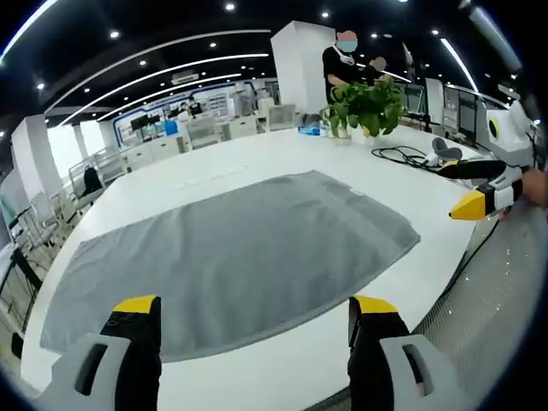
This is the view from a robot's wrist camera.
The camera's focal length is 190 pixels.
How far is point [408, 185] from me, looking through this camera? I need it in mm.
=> 406 mm
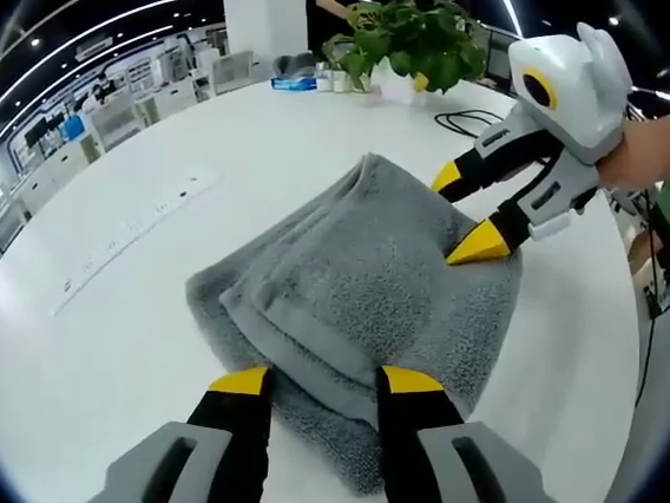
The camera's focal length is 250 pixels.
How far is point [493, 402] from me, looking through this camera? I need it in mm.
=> 115 mm
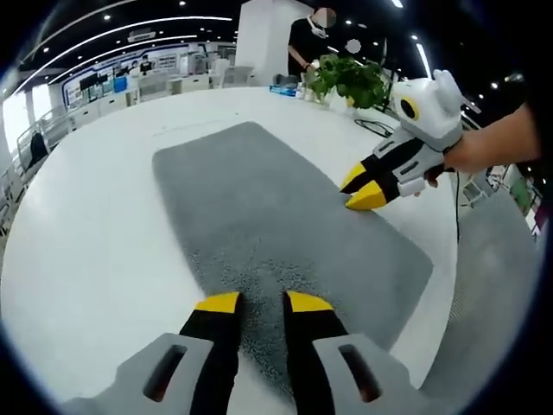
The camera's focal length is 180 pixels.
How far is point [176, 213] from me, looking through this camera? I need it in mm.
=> 165 mm
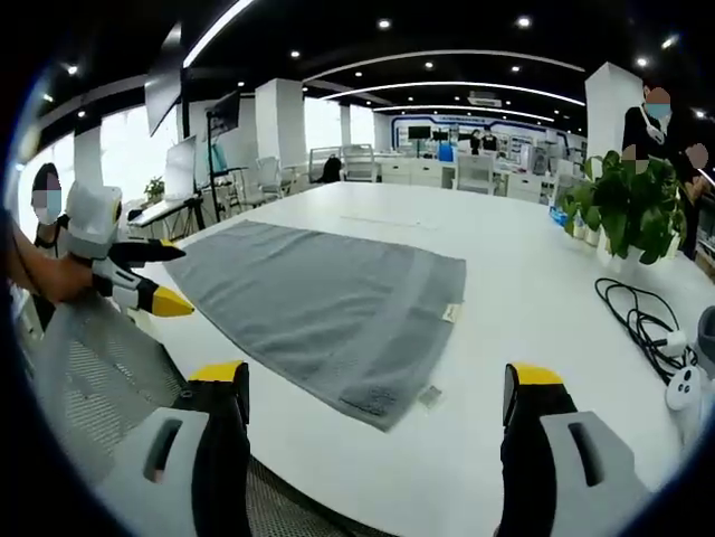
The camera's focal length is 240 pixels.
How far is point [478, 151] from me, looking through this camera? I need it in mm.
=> 2852 mm
